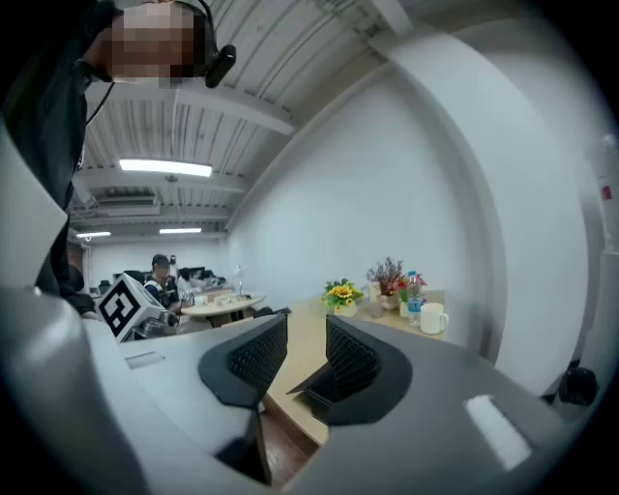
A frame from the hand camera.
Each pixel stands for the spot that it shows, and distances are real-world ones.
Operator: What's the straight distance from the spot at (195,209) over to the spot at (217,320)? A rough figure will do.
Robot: Roughly 3.9 m
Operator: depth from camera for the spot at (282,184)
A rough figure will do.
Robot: Roughly 2.1 m
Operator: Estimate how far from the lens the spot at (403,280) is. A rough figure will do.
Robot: Roughly 0.6 m
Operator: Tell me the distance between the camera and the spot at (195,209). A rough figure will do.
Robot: Roughly 3.8 m
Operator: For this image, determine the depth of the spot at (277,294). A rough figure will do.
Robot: Roughly 2.5 m
